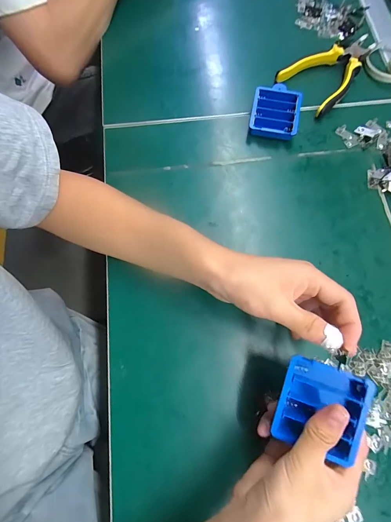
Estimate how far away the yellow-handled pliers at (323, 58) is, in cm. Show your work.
Edge pixels: (275, 82), (377, 45)
True size parallel to the image plane ~ 16.5 cm
Size in pixels = sqrt((377 - 275)**2 + (82 - 45)**2) = 109 px
Focal length ~ 270 px
Depth = focal length * true size / size in pixels = 270 * 16.5 / 109 = 40.9 cm
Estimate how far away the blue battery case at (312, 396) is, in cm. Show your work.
Edge pixels: (354, 375), (327, 462)
True size parallel to the image plane ~ 7.7 cm
Size in pixels = sqrt((354 - 327)**2 + (462 - 375)**2) = 91 px
Depth = focal length * true size / size in pixels = 270 * 7.7 / 91 = 22.8 cm
